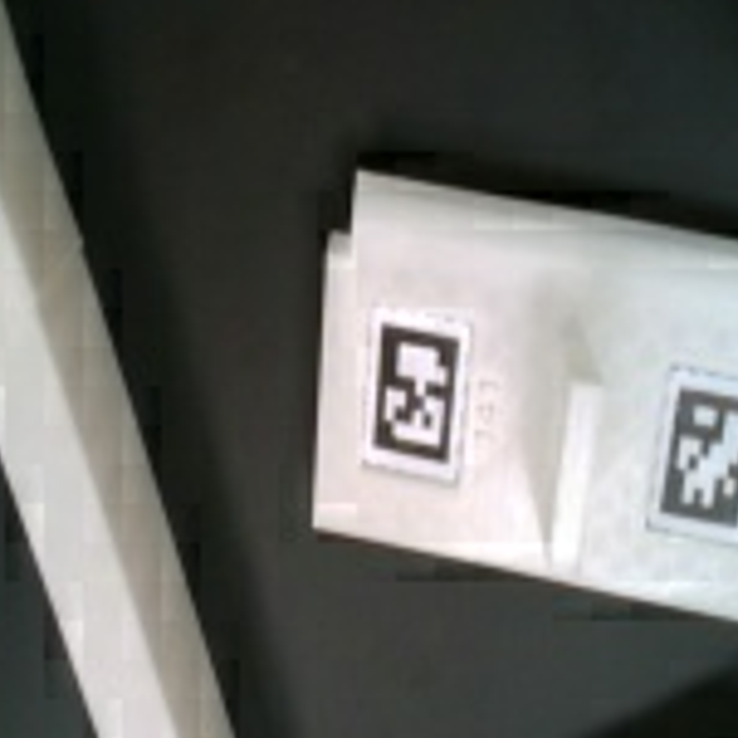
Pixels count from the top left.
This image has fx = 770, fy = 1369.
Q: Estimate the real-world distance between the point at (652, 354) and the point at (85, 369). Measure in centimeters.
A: 14.3 centimetres
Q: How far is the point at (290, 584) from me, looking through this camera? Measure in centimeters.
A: 22.5 centimetres
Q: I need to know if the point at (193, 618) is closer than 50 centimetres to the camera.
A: yes
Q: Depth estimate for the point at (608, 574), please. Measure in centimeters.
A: 20.8 centimetres
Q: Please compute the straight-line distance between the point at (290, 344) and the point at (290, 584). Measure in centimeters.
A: 4.2 centimetres
